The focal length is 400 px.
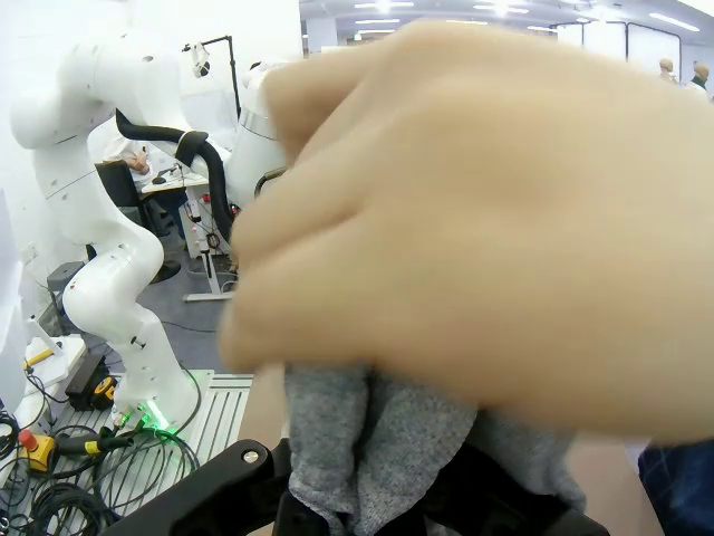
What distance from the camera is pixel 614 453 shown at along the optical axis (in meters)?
0.477

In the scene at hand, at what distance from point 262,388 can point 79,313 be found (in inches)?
13.33

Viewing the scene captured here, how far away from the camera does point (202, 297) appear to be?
261.0cm

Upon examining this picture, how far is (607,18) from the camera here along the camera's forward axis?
3.732m

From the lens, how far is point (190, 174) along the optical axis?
2.145m

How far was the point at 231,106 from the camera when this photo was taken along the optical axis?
2.295 m

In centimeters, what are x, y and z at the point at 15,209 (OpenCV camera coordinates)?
(-234.5, -49.1, 203.8)

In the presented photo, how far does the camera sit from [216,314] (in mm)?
2456

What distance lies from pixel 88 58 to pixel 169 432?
693mm

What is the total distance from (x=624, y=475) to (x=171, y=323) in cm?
250.1

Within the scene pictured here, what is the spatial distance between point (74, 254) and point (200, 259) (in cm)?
107.5

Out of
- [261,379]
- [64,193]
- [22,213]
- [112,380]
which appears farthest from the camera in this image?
[22,213]

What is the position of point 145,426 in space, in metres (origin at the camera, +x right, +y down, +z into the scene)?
(-0.435, 0.298, 0.721)

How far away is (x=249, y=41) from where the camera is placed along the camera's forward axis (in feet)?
10.663

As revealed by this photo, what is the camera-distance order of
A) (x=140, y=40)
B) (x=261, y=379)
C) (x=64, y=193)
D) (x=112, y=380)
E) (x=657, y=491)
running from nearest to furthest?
(x=657, y=491) → (x=140, y=40) → (x=64, y=193) → (x=261, y=379) → (x=112, y=380)

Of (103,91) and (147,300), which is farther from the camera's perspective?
(147,300)

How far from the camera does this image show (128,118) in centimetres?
49.3

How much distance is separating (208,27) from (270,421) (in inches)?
146.58

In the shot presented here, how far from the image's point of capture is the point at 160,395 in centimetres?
73.8

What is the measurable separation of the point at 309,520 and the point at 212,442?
76.5 centimetres

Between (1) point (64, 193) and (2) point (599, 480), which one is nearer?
(2) point (599, 480)

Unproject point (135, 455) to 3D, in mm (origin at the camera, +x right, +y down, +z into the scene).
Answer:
(-455, 357, 695)

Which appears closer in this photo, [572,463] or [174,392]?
[572,463]
